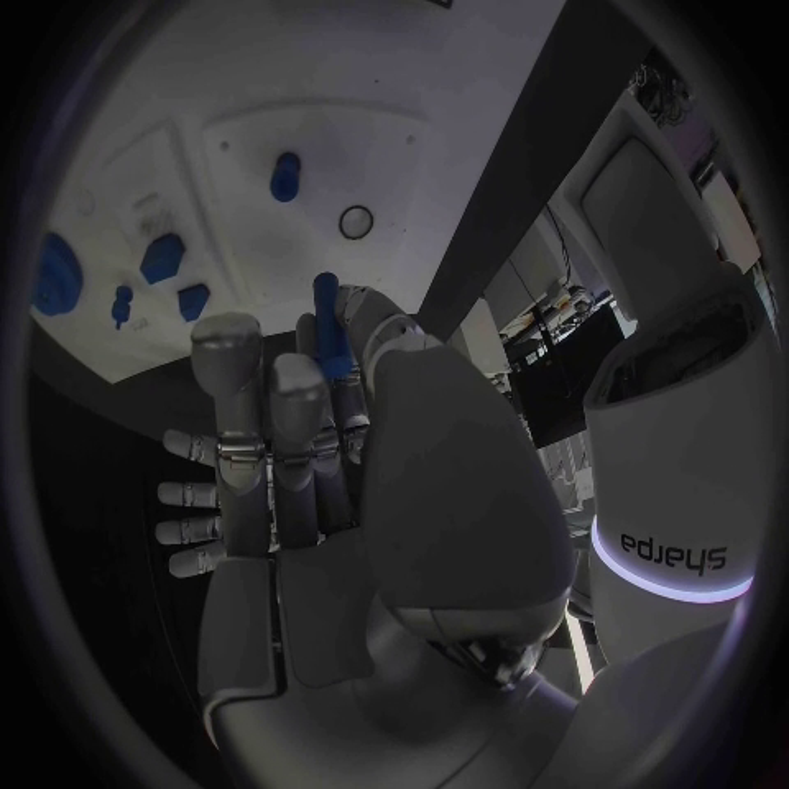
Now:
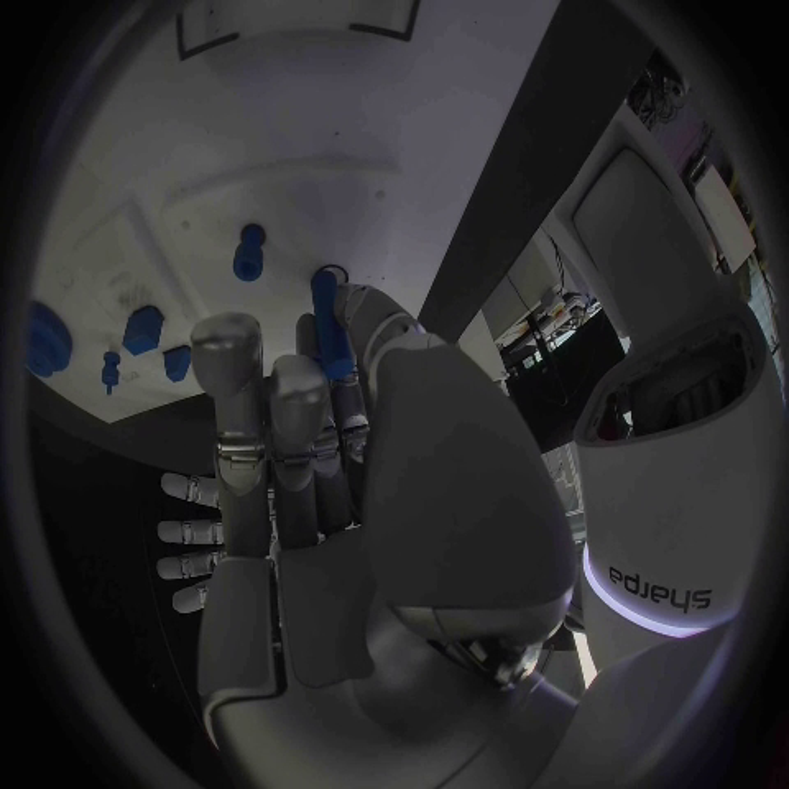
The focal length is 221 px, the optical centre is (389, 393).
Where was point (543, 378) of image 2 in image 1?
[547, 371]
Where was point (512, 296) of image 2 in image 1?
[517, 286]
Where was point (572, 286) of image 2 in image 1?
[578, 280]
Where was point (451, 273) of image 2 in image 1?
[467, 235]
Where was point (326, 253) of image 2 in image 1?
[355, 195]
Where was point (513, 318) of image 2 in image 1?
[518, 308]
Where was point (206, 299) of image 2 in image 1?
[229, 233]
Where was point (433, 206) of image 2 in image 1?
[455, 162]
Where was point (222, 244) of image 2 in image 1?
[256, 171]
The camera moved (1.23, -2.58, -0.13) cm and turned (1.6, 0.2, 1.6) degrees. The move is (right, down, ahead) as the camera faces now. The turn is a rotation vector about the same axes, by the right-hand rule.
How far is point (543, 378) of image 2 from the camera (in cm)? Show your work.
Same point in image 1: (547, 371)
Lens distortion: too large to triangulate
Depth by eye: about 91.7 cm
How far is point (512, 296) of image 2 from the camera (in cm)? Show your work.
Same point in image 1: (517, 286)
Lens distortion: too large to triangulate
Depth by eye: about 88.4 cm
